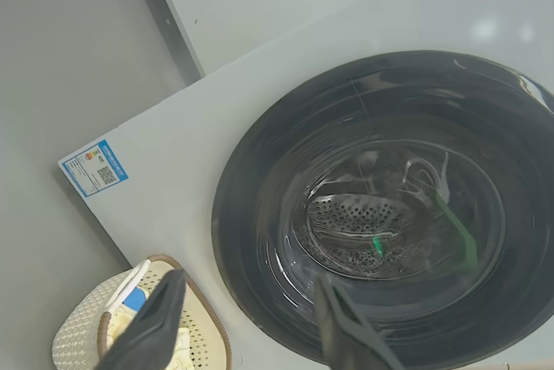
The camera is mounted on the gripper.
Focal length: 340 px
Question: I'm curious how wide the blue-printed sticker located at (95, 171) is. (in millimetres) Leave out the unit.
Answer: 62

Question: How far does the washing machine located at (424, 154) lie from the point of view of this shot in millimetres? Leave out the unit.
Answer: 411

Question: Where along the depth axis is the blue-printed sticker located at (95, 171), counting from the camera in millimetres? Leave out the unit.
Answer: 517

